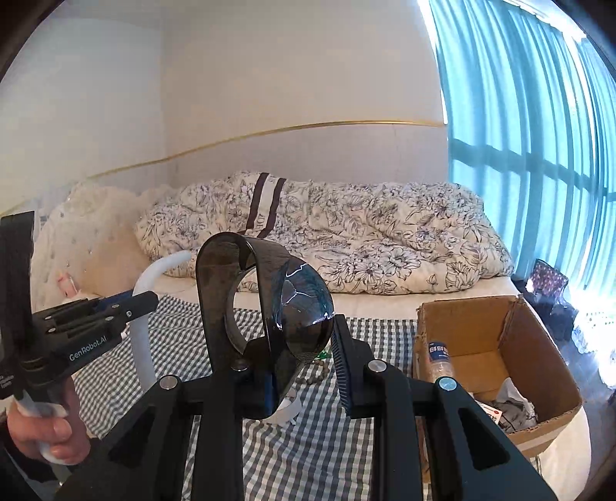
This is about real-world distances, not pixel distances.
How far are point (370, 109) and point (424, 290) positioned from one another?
107.9 cm

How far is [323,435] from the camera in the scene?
0.319 m

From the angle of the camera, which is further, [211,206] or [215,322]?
[211,206]

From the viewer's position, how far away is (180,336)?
58.1 centimetres

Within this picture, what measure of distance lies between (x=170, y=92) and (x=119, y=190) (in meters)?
0.944

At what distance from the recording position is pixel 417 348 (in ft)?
1.033

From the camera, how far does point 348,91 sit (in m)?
1.126

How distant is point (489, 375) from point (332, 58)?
162.3 cm

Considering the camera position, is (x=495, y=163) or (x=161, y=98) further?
(x=161, y=98)

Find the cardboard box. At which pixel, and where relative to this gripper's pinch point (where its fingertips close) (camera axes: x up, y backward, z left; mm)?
(497,335), offset (-124, -232, -395)

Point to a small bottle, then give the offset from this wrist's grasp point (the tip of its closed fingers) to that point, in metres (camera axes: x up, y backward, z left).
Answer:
(439,358), offset (-0.143, -0.225, -0.236)

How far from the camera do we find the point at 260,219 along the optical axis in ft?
3.437

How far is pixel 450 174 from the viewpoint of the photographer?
1233 millimetres

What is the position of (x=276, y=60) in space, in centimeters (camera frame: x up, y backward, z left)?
(128.2, -112.9, 20.3)

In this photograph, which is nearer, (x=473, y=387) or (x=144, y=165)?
(x=473, y=387)

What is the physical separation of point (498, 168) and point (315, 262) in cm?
137.1

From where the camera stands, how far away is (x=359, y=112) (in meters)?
1.164

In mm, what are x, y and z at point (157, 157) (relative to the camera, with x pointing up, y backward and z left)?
(833, -1537, 1232)

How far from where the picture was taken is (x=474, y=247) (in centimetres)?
59.5
